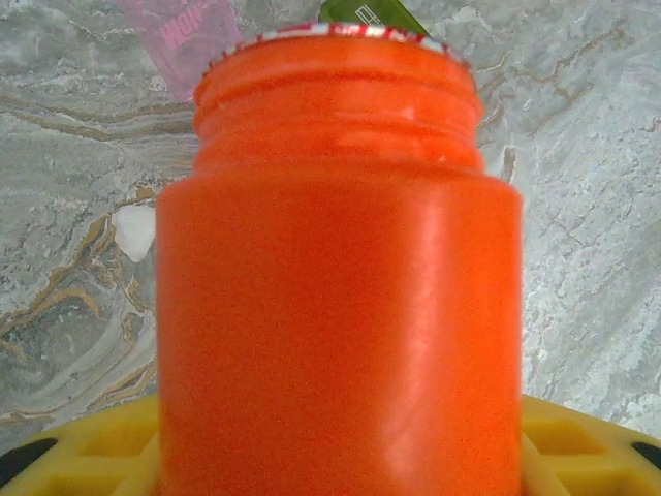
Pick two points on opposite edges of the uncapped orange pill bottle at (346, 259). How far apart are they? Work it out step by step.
Physical span ~ 5.3 cm
Edge pixels: (158, 259), (521, 259)
Apparent span = 521 - 158 = 363 px
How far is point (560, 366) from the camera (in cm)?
17.0
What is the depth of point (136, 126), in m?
0.144
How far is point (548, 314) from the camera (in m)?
0.172
